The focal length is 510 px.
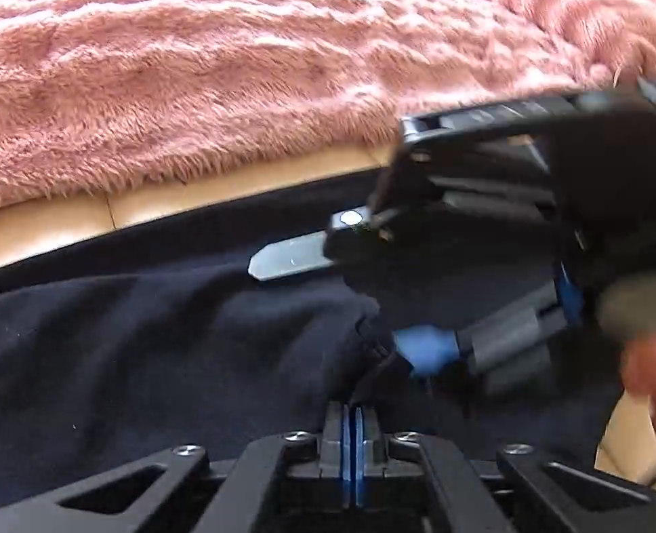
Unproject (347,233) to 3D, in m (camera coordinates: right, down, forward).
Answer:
(0.006, -0.011, 0.163)

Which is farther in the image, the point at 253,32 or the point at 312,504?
the point at 253,32

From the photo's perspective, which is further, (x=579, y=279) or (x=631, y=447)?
(x=631, y=447)

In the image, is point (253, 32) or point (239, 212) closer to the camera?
point (239, 212)

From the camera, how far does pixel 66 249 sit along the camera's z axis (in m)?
0.245

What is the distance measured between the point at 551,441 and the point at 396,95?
318 mm

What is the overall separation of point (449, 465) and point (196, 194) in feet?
0.874

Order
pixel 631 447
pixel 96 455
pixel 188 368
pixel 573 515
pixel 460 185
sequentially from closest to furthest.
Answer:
pixel 573 515
pixel 460 185
pixel 96 455
pixel 188 368
pixel 631 447

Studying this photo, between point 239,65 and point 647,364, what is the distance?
13.98 inches

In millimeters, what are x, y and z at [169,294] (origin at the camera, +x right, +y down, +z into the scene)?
(-77, 13, 236)

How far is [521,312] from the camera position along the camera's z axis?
0.191 m

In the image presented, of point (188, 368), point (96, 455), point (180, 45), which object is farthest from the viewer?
point (180, 45)

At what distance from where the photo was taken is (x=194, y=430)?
207 mm

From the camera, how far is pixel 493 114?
0.423ft

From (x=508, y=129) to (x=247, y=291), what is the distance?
0.517ft

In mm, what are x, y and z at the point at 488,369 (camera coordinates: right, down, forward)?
(63, 40, 189)

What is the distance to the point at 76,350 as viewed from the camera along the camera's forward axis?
0.210 metres

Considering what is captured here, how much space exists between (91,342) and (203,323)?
55 millimetres

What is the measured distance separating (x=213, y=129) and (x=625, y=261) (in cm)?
27.7

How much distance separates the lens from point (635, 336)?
0.448 feet

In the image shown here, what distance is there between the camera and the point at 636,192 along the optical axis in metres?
0.129

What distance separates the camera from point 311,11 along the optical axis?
1.501ft

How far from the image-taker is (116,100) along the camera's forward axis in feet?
1.072
